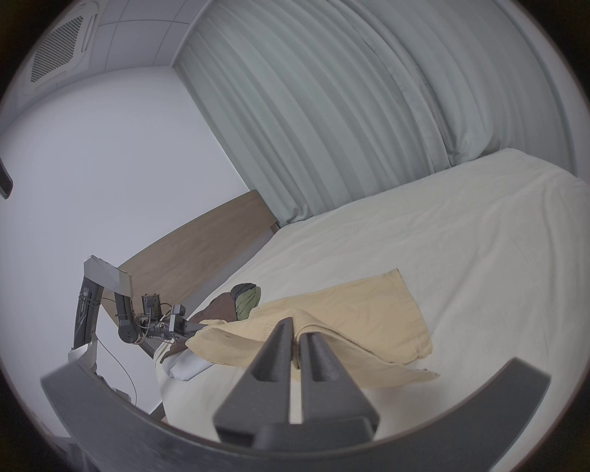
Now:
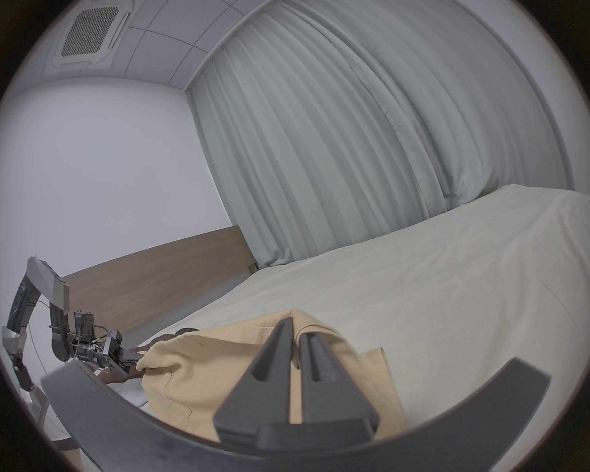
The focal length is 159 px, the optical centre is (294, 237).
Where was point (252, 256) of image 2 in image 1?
[273, 216]
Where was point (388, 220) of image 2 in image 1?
[397, 174]
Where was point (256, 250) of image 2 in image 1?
[276, 210]
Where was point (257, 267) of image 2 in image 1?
[279, 226]
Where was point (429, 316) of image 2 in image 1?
[426, 250]
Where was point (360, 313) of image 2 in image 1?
[380, 250]
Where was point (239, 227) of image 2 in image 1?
[257, 190]
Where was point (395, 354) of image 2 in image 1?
[405, 272]
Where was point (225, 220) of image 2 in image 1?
[242, 186]
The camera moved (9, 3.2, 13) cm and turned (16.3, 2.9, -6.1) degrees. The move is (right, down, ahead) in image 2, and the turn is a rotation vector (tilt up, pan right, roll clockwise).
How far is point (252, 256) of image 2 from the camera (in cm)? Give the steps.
Match in image 1: (273, 216)
Lens distortion: small
Without the rotation = (273, 216) rotated by (-16.3, -2.9, 6.1) degrees = (265, 259)
Shift in x = 265 - 252 = 13 px
Pixels from centre = 265 - 294 = -29 px
Depth = (focal length · move right - pixels from centre · move ahead) / shift = (159 · 9 - (-29) · 13) / 13 = (1431 - (-377)) / 13 = 1808 / 13 = 139.1 cm
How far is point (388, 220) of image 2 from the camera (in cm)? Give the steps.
Match in image 1: (397, 174)
Lens distortion: too large to triangulate
Depth ≈ 88.1 cm
